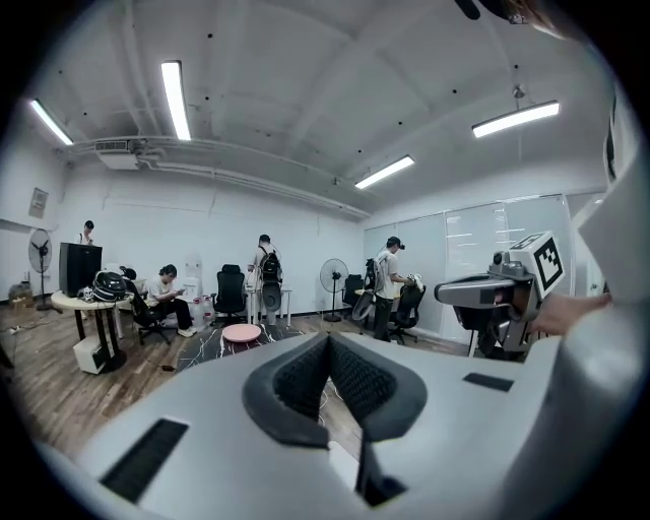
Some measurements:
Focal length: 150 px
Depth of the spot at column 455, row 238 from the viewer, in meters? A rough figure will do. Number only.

2.2

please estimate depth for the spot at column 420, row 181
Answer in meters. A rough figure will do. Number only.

2.8

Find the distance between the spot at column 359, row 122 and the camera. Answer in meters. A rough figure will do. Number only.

2.1

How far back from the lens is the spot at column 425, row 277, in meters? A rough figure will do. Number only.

2.7

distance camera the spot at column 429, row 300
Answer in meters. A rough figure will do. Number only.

2.5

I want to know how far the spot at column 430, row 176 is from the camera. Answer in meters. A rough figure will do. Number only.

2.6

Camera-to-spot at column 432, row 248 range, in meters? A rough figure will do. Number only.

2.6

